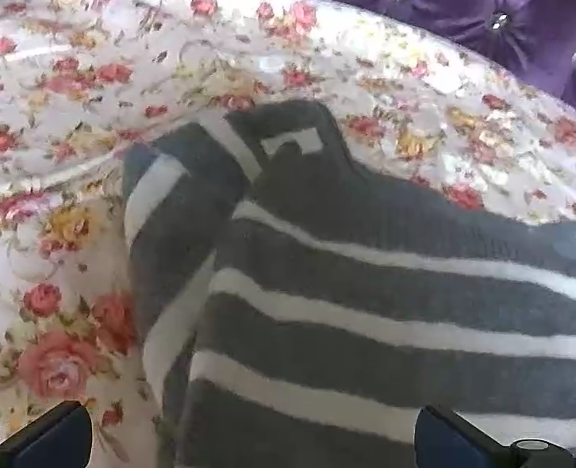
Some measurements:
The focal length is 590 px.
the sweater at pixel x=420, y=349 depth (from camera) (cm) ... 21
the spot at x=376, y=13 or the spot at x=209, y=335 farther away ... spot at x=376, y=13
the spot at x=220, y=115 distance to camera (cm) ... 30
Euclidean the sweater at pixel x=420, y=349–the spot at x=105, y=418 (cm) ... 12
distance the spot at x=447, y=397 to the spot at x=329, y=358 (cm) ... 5
